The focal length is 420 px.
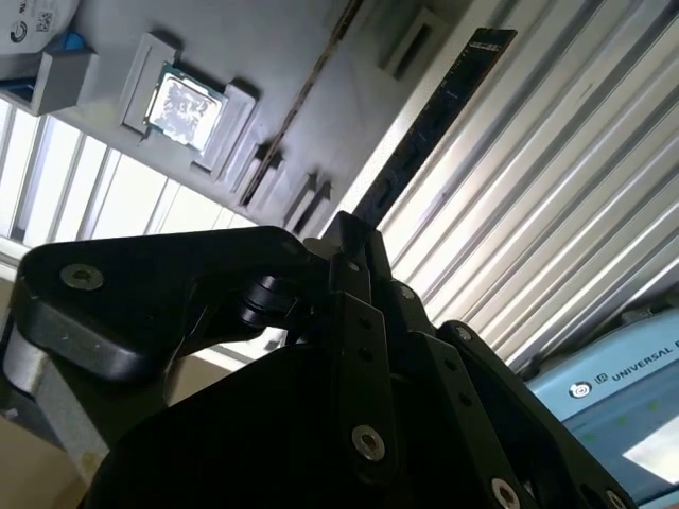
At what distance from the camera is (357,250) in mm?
128

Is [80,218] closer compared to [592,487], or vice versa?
[592,487]

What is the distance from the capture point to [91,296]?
0.230ft

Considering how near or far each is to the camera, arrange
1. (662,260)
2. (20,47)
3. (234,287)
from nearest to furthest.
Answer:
(234,287) < (20,47) < (662,260)

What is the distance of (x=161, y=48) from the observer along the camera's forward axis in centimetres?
21.8

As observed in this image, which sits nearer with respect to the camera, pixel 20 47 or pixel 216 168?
pixel 20 47

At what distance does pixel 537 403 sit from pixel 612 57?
23.5 cm

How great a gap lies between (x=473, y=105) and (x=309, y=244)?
17.8cm

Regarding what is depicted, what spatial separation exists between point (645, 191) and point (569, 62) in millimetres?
109

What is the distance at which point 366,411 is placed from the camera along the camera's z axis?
67 millimetres

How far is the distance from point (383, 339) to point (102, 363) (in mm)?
52

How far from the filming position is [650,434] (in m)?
0.356

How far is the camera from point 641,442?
1.185ft

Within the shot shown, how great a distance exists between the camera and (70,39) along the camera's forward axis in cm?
21.7

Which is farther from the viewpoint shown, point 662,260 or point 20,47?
point 662,260

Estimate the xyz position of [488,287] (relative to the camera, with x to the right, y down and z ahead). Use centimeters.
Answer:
(11.3, 2.6, 31.6)

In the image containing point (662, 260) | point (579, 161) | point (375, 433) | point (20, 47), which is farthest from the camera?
point (662, 260)

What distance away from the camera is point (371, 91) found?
239 millimetres

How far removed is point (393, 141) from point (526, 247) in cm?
12.7

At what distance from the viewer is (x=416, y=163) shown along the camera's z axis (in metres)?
0.144

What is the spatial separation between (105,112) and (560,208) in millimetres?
295

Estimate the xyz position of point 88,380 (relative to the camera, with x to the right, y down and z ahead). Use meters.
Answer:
(-0.040, 0.020, 0.066)

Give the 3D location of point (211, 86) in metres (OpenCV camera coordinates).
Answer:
(-0.071, -0.094, 0.235)
